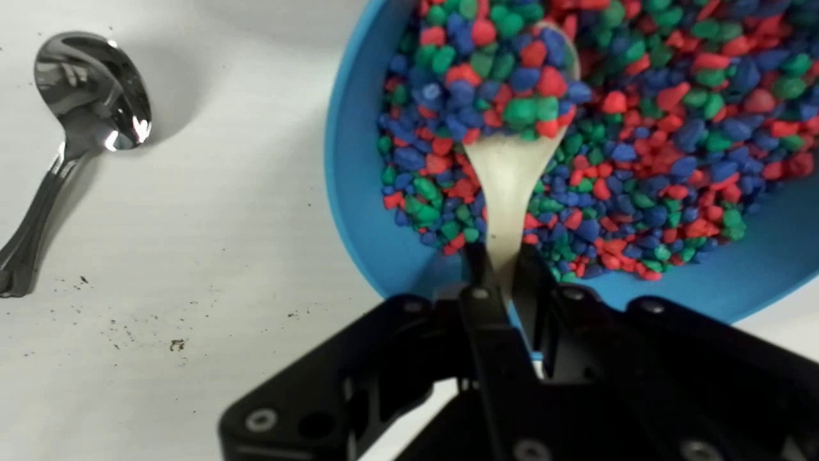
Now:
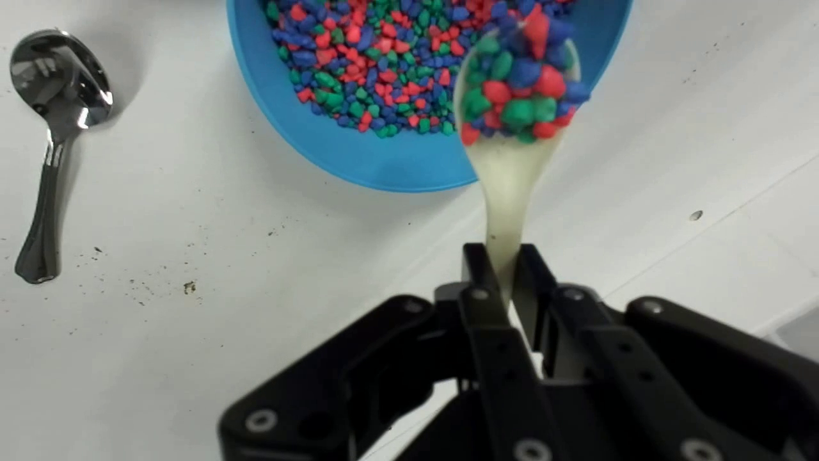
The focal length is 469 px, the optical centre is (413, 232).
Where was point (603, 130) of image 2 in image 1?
hidden
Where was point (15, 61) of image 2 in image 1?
[39, 59]
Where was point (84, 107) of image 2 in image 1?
[115, 130]
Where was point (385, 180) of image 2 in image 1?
hidden
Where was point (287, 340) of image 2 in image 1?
hidden
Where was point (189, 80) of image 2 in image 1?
[252, 129]
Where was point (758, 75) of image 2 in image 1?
out of view
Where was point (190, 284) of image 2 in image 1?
[180, 342]
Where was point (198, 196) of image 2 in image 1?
[219, 255]
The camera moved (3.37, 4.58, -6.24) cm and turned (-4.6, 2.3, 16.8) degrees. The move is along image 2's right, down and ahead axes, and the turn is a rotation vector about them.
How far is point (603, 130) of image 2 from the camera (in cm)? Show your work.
In image 1: hidden, so can't triangulate
Depth ~ 34.2 cm
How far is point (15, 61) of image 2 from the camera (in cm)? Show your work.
In image 1: (39, 59)
Lens distortion: small
Without the rotation = (39, 59) rotated by (4.6, -2.3, -16.8) degrees = (-45, 136)
Shift in y = 136 - 61 = 75 px
Pixels from centre = 136 - 232 = -96 px
Depth = (focal length * move down - pixels from centre * move ahead) / shift = (469 * 4.58 - (-96) * (-6.24)) / 75 = (2148.02 - 599.04) / 75 = 1548.98 / 75 = 20.7 cm
